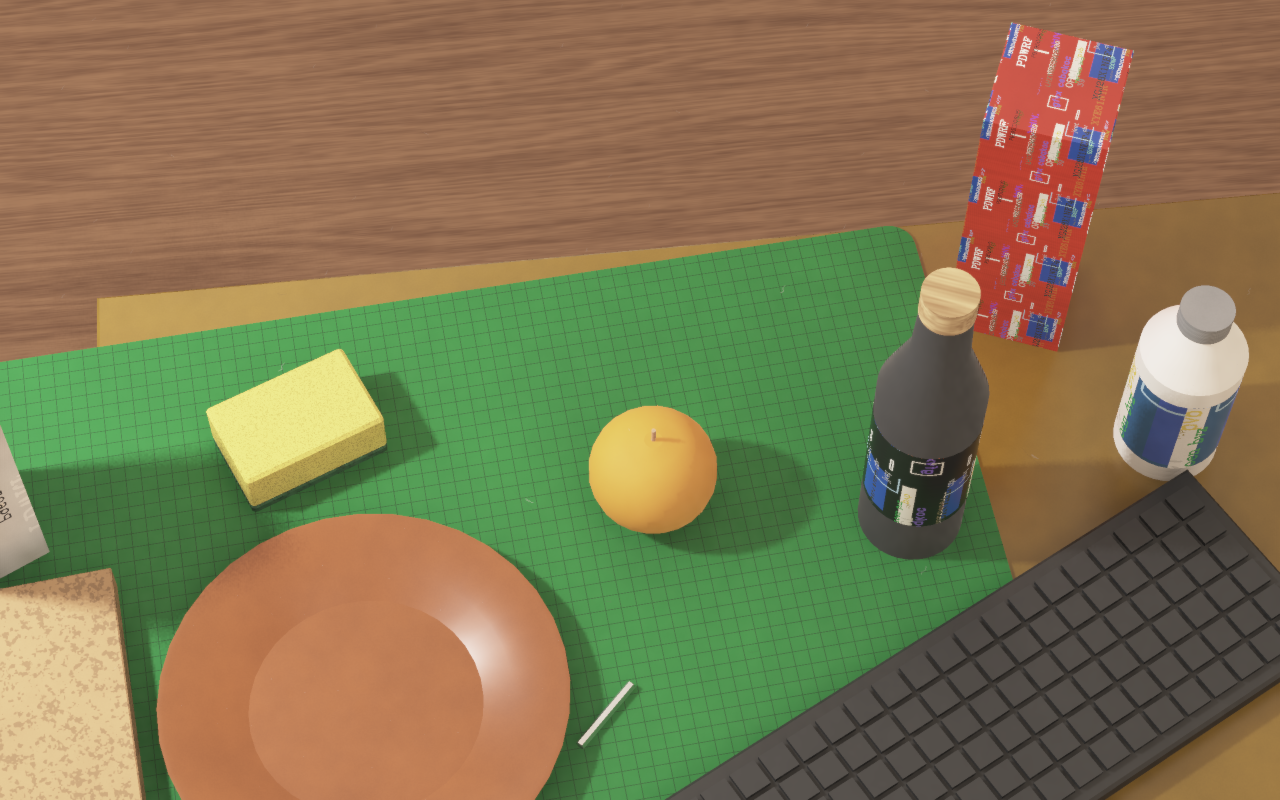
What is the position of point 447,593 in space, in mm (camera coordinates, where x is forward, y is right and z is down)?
(1516, -108, 109)

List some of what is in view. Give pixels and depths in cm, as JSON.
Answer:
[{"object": "bottle", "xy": [1181, 386], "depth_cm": 148.6}]

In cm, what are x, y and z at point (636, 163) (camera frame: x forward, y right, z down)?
(264.9, -0.3, -23.2)

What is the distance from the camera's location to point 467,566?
4.984ft

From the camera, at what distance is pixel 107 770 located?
4.740ft

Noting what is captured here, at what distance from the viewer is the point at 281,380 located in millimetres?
1557

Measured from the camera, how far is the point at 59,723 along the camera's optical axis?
1.459m

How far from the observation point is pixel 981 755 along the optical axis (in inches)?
57.42

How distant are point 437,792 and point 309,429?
226mm

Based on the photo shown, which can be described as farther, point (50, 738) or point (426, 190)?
point (426, 190)

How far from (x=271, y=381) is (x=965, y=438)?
1.331 ft

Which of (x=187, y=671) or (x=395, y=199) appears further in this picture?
(x=395, y=199)

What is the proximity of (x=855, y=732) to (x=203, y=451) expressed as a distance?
41.5cm

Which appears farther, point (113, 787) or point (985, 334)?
point (985, 334)

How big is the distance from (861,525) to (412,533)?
0.256 m

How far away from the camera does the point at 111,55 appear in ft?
8.910

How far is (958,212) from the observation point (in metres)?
2.621

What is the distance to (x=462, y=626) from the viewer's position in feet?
4.952
